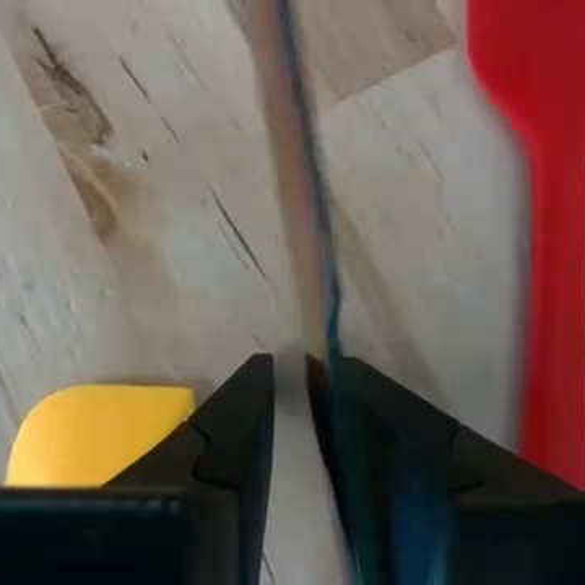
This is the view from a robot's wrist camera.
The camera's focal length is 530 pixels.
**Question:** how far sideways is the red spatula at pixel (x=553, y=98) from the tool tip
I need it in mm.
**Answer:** Right: 45 millimetres.

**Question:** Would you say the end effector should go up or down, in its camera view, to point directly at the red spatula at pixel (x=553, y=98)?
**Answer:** Up.

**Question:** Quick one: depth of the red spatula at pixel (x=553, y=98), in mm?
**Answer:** 97 millimetres.

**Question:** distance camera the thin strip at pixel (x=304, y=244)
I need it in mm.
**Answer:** 101 millimetres.

